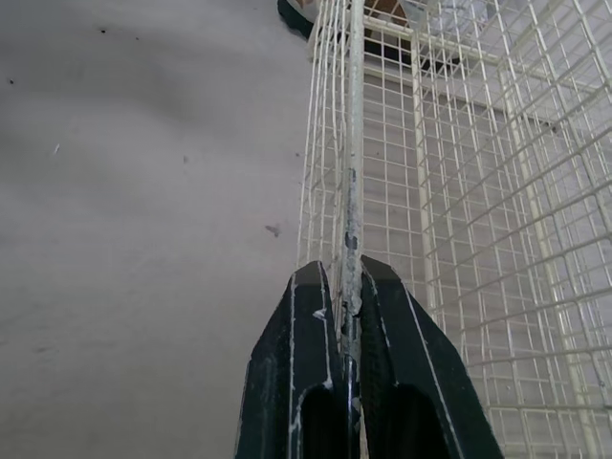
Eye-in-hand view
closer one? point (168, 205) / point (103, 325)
point (103, 325)

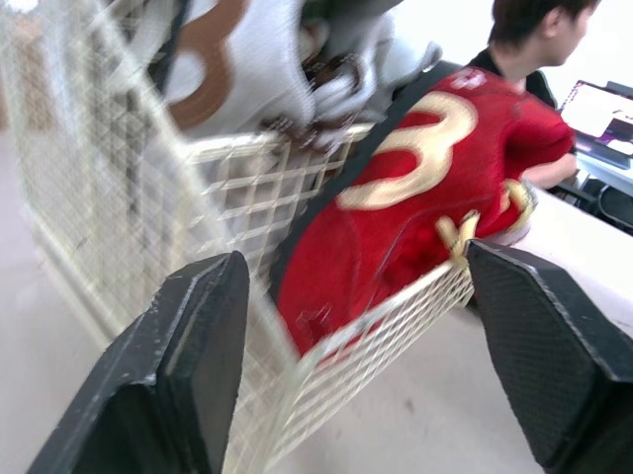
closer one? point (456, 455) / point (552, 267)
point (552, 267)

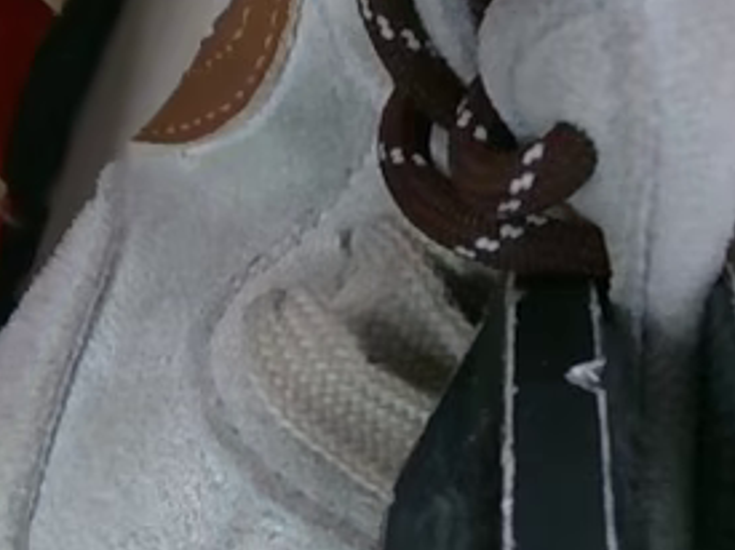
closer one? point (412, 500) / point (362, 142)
point (412, 500)

